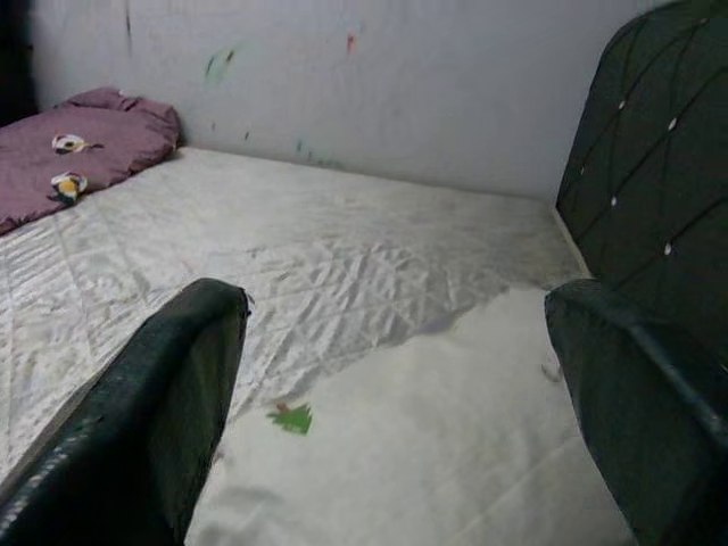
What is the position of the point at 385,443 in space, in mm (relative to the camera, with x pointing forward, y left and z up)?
(394, -16, -147)

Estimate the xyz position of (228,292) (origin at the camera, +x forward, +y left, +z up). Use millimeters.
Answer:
(90, 27, -5)

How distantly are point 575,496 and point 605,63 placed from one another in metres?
1.124

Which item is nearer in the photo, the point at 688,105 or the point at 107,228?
the point at 688,105

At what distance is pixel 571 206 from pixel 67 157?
1357 mm

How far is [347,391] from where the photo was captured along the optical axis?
465 mm

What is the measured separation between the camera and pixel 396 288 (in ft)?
2.943

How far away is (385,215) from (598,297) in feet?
3.657

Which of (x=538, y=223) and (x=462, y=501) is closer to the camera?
(x=462, y=501)

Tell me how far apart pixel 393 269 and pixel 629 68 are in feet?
2.188

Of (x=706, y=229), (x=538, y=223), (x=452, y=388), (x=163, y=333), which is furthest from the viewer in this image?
(x=538, y=223)

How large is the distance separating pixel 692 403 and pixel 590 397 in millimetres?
26

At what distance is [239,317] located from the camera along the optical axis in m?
0.096

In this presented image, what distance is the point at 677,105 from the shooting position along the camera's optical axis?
2.563 ft

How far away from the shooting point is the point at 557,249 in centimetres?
111.7

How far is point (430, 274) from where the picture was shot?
0.958 metres

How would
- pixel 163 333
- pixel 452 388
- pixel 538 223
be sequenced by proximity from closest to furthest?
pixel 163 333 < pixel 452 388 < pixel 538 223

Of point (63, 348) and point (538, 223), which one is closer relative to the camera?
point (63, 348)

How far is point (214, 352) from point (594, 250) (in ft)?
3.512

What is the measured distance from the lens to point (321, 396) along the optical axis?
46.7 cm

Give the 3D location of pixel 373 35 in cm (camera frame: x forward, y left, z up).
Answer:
(131.1, -2.3, 65.4)

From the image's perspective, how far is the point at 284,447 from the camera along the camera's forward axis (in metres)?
0.406

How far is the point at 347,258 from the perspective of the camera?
98.1cm
